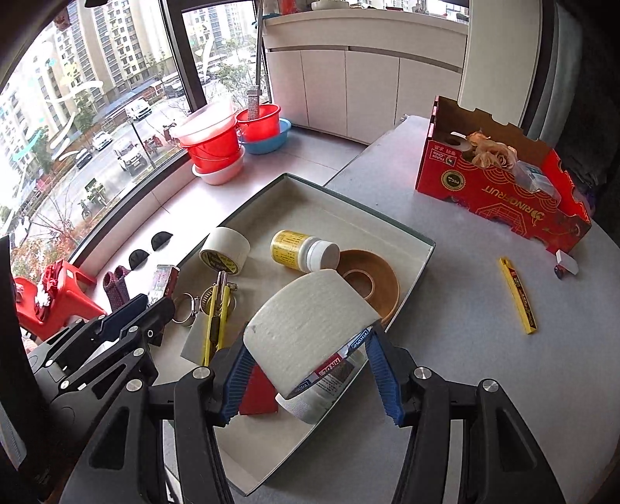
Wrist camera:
measured depth of the point at (268, 242) (millimetres): 271
point-to-point distance the point at (268, 242)–the point at (296, 442) (millimetres): 210
the point at (296, 442) camera distance (millimetres): 161
the point at (296, 242) depth value (millimetres): 214
direct distance the point at (191, 439)–the point at (427, 294) (millimetres): 236
depth reading for the point at (319, 81) (millimetres): 1038
